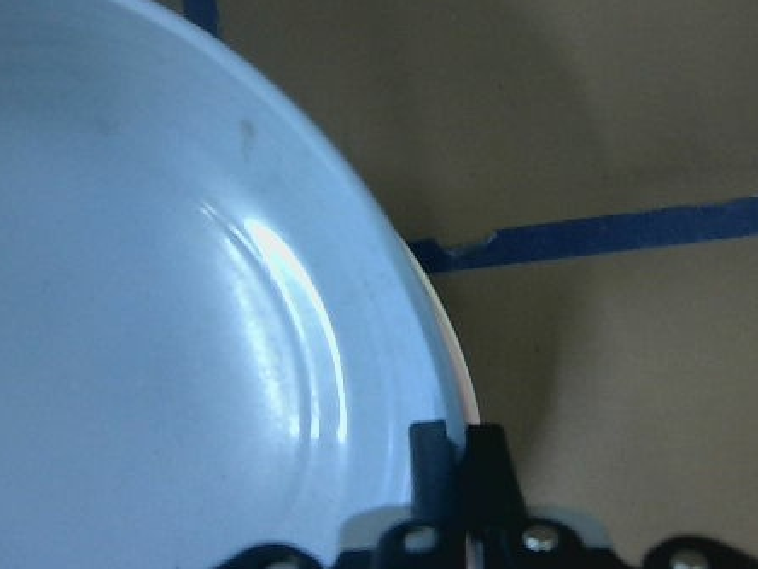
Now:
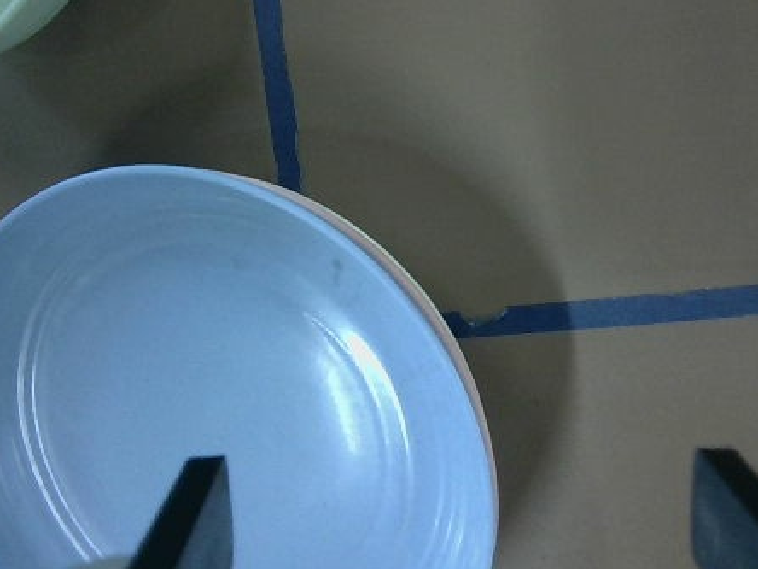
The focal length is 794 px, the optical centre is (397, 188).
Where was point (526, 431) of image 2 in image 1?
[525, 384]
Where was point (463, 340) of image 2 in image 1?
[438, 275]
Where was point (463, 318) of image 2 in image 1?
[440, 247]
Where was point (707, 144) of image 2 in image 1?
[754, 1]
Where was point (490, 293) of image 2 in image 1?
[473, 213]
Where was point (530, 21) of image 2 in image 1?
out of view
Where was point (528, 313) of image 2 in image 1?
[522, 237]
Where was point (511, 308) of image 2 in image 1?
[500, 231]
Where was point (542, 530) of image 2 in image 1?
[548, 504]
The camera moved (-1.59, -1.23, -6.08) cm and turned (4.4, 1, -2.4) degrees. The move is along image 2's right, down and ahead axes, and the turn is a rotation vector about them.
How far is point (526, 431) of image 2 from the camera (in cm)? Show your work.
In image 1: (525, 384)
Lens distortion: small
Without the rotation = (525, 384) rotated by (-4.4, -1, 2.4) degrees = (504, 455)
Disparity in y = 455 − 431 = 24 px
Pixels from centre = 455 − 188 = 267 px
Depth = (focal length × move down − pixels from centre × move ahead) ÷ disparity = (794 × (-1.23) − 267 × (-6.08)) ÷ 24 = (-976.62 − (-1623.36)) ÷ 24 = 646.74 ÷ 24 = 26.9 cm
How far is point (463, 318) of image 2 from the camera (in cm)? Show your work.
In image 1: (440, 247)
Lens distortion: small
Without the rotation = (440, 247) rotated by (-4.4, -1, 2.4) degrees = (423, 310)
Disparity in x = 423 − 463 = -40 px
Pixels from centre = 423 − 397 = 26 px
Depth = (focal length × move right − pixels from centre × move ahead) ÷ disparity = (794 × (-1.59) − 26 × (-6.08)) ÷ (-40) = (-1262.46 − (-158.08)) ÷ (-40) = -1104.38 ÷ (-40) = 27.6 cm
